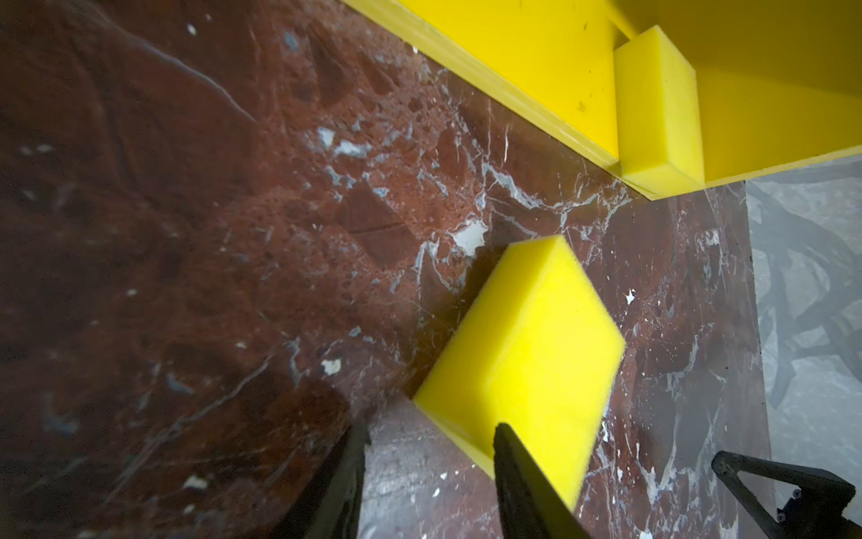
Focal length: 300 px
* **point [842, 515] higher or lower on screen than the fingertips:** lower
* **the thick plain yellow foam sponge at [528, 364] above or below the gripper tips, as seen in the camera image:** above
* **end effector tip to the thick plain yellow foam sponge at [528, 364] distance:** 1.7 in
